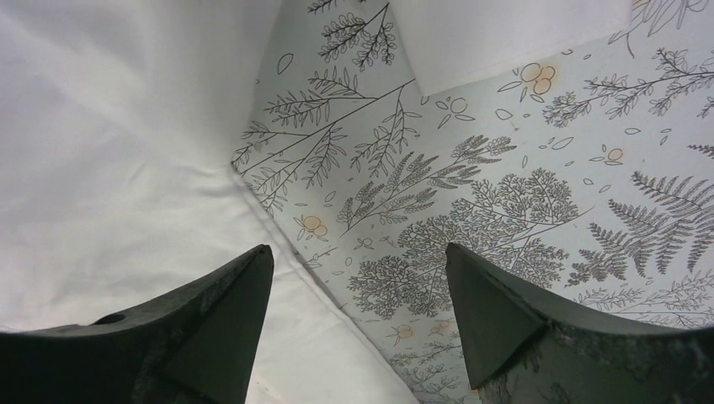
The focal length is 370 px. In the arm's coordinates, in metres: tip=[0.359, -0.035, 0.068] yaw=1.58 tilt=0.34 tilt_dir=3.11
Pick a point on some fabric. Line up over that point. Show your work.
Fabric: at (524, 166)
Spot straight below the gripper: (357, 179)
Gap right in the picture ≈ 0.092 m
Gap up in the picture ≈ 0.007 m
Picture right, in the arm's axes = (cos(yaw), sin(yaw)) = (cos(1.58), sin(1.58)) = (-0.009, 1.000)
Picture up, in the arm's axes = (-sin(yaw), cos(yaw)) = (-1.000, -0.009)
Move = gap right * picture right + gap up * picture up = 0.092 * (-0.009, 1.000) + 0.007 * (-1.000, -0.009) = (-0.008, 0.092) m
New position = tip + move = (0.359, -0.035) + (-0.008, 0.092) = (0.351, 0.057) m
Length of the move = sqrt((-0.008)^2 + 0.092^2) = 0.092 m
Already lined up (within 0.02 m)? 0.092 >= 0.02, so no
